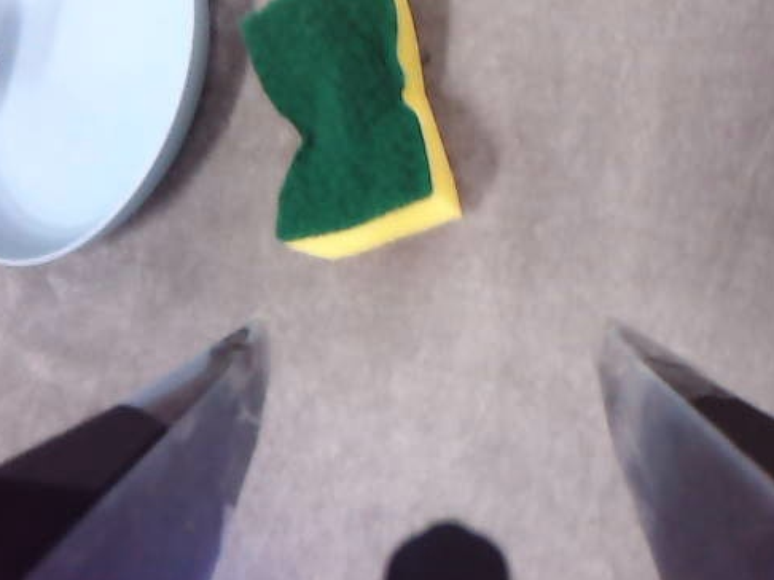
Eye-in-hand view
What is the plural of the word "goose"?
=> Geese
How much distance separates the camera from the sponge at (346, 107), in m? Round it.
=> It's about 0.26 m away.
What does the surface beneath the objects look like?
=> It is a greyish-beige surface with a faint, mottled texture.
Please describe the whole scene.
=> A green and yellow sponge lies on a greyish surface, with part of a pale blue round dish at the upper left. Two gripper fingers reach in from the lower left and lower right, and a dark rounded shape shows at the bottom edge.
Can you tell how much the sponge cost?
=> No, the photo doesn't show what the sponge cost.
